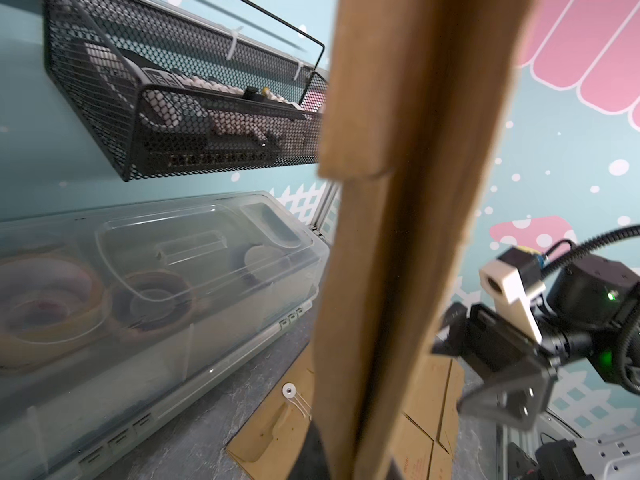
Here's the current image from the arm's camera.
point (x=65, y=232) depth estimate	30.3 cm
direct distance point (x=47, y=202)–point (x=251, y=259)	24.7 cm
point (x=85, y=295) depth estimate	26.7 cm
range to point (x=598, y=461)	39.7 cm
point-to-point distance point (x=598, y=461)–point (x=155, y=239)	72.9 cm
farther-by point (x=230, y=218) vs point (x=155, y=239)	8.7 cm
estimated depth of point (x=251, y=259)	39.0 cm
